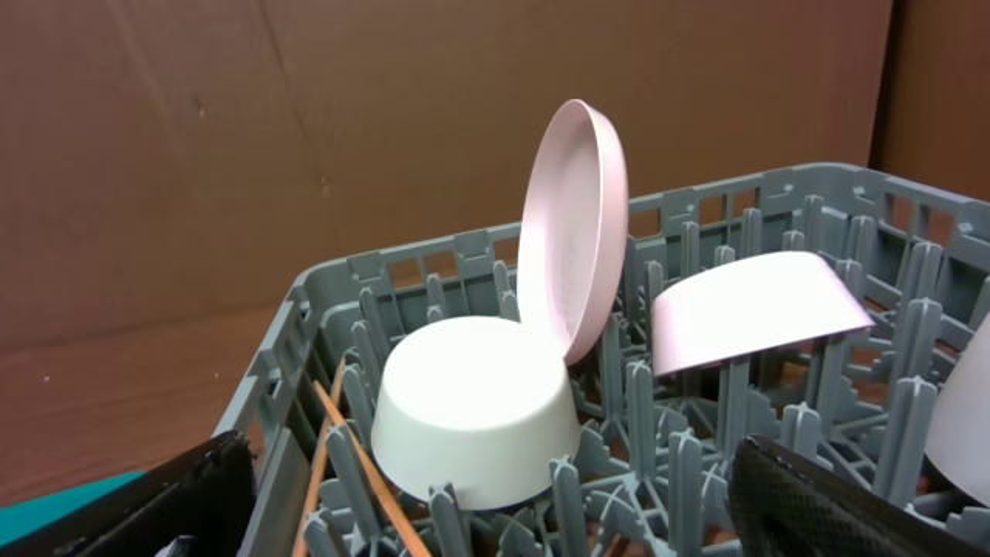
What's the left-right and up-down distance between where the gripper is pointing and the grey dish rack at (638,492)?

Right by 3.2 in, then down by 6.1 in.

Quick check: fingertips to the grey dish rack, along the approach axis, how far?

About 5.3 in.

